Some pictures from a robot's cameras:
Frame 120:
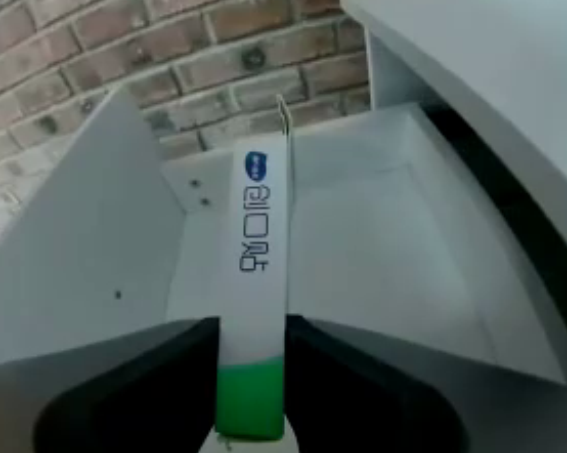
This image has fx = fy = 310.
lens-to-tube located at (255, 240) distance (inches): 4.5
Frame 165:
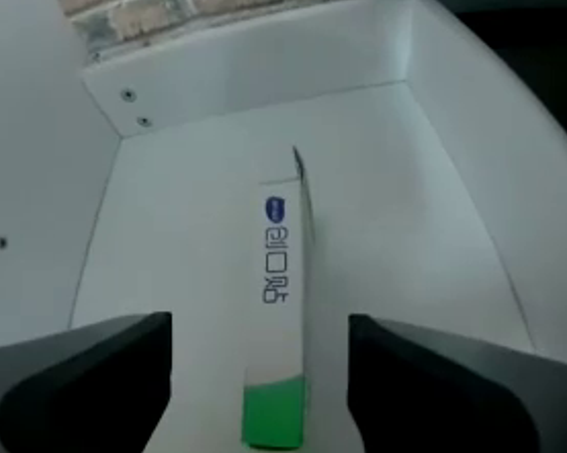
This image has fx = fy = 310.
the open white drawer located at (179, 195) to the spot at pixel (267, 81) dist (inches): 4.8
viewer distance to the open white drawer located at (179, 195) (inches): 9.4
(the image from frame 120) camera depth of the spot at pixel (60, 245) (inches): 7.5
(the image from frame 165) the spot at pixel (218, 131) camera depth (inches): 10.2
